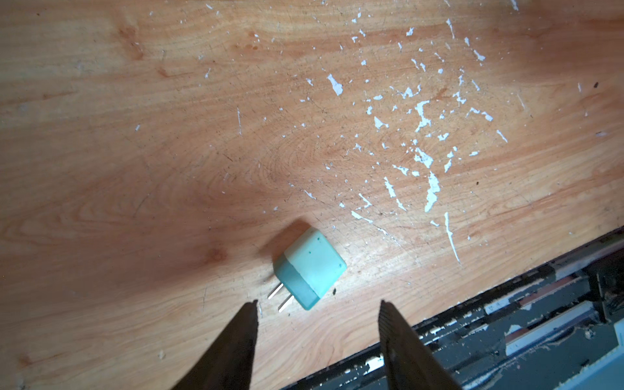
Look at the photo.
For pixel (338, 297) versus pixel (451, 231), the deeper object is pixel (451, 231).
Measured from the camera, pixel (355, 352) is 19.8 cm away.
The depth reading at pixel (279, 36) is 19.4 cm.
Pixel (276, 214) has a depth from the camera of 18.7 cm.
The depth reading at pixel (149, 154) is 16.7 cm.
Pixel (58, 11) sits 15.7 cm from the camera.
